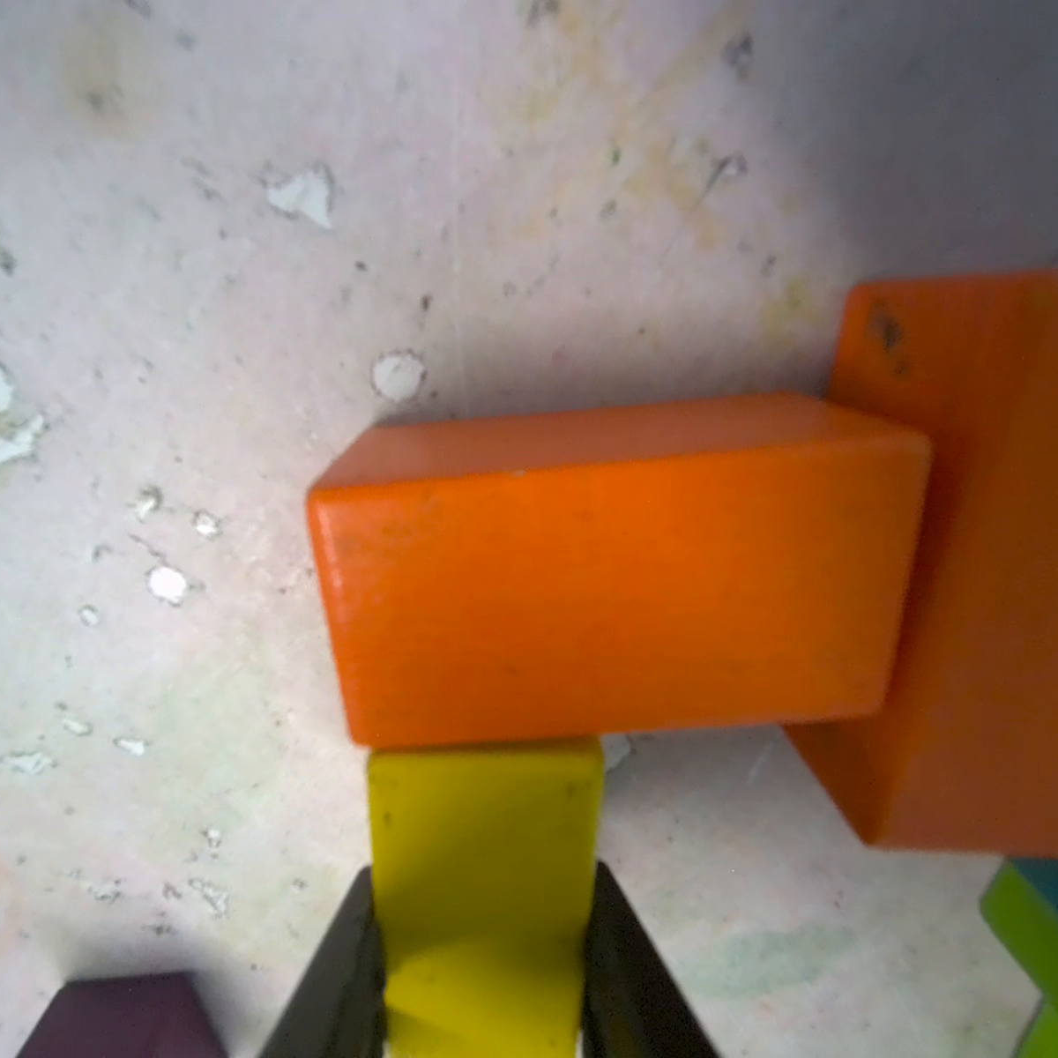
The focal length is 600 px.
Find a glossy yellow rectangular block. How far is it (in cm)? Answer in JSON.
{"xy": [483, 817], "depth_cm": 7.2}
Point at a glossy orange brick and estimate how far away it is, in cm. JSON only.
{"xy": [611, 566], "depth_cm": 6.0}
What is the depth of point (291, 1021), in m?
0.064
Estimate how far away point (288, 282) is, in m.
0.078
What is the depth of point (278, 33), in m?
0.069
